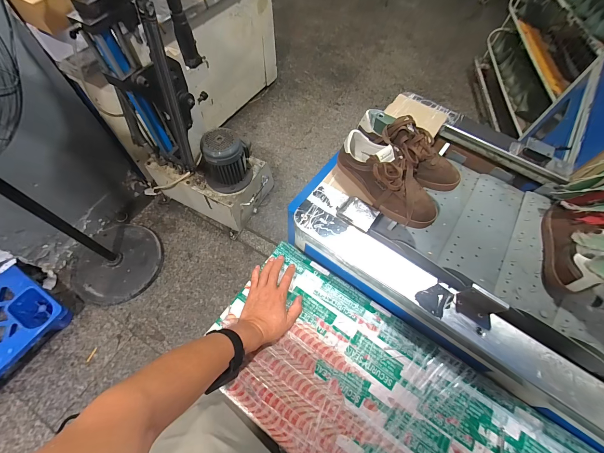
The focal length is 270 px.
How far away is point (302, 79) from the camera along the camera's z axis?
204.7 centimetres

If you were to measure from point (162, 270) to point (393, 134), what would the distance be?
1.20 metres

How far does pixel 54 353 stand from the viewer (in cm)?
112.5

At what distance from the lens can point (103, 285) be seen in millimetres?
1232

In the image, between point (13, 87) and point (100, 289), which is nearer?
point (13, 87)

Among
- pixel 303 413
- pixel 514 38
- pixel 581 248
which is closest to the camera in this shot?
pixel 303 413

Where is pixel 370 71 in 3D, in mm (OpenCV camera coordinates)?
(558, -1254, 2184)

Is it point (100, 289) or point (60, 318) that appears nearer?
point (60, 318)

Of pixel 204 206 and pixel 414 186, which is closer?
pixel 414 186

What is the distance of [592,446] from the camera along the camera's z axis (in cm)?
47.8

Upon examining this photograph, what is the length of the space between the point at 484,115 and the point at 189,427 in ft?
8.30

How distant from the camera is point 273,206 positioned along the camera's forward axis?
151.9 cm

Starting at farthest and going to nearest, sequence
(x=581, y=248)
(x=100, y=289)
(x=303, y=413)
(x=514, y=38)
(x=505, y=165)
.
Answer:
(x=514, y=38), (x=100, y=289), (x=505, y=165), (x=581, y=248), (x=303, y=413)

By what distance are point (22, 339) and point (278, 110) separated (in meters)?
1.75

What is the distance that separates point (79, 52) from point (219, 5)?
67.4 centimetres

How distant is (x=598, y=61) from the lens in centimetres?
105.1

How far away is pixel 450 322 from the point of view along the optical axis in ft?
1.65

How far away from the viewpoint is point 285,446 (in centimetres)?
47.2

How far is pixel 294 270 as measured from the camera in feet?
1.99

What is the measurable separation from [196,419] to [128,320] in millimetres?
944

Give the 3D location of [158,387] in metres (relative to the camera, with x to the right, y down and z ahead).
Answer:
(-0.161, 0.181, 0.304)

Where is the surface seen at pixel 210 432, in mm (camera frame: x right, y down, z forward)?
(-156, 351, 460)

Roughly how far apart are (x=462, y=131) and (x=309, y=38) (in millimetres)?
2019
